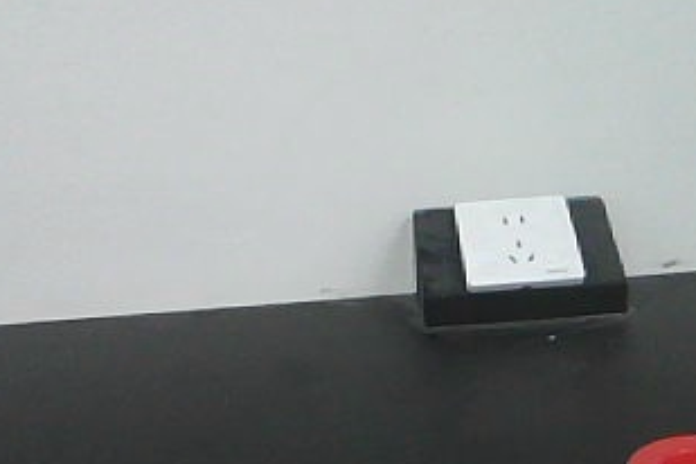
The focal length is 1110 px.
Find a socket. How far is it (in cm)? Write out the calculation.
Pixel: (516, 242)
Opposite edges: (461, 248), (578, 238)
Size in pixels = √((578 - 461)² + (248 - 238)²) = 117 px
True size ≈ 8.7 cm
Depth = focal length × true size / size in pixels = 1110 × 8.7 / 117 = 82.5 cm
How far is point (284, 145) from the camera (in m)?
0.863
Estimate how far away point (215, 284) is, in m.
0.901
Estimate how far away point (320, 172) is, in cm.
87.1
